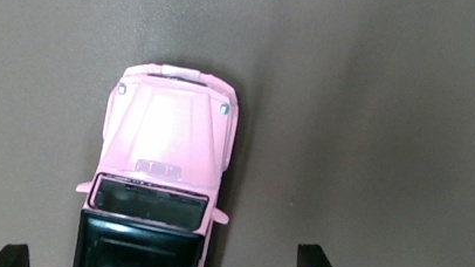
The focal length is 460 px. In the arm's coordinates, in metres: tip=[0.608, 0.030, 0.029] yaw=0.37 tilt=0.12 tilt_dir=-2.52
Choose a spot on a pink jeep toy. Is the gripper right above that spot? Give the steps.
Pink jeep toy: pixel (149, 212)
Where the gripper would land: (164, 253)
Offset right in the image ≈ -0.004 m
Offset up in the image ≈ 0.017 m
Image right, in the arm's axes = (cos(yaw), sin(yaw)) = (cos(0.37), sin(0.37)) = (0.932, 0.362)
Image up, in the arm's axes = (-sin(yaw), cos(yaw)) = (-0.362, 0.932)
Move = offset right × image right + offset up × image up = -0.004 × (0.932, 0.362) + 0.017 × (-0.362, 0.932) = (-0.010, 0.014) m
Target = tip + move = (0.608, 0.030) + (-0.010, 0.014) = (0.598, 0.044) m
Distance to move = √((-0.010)² + 0.014²) = 0.017 m
Lined up (within 0.02 m)? 0.017 < 0.02, so yes
